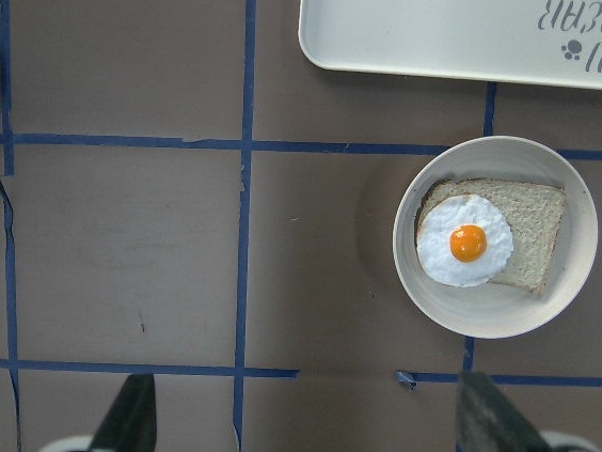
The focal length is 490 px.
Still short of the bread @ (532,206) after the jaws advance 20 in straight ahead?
No
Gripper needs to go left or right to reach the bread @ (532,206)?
Right
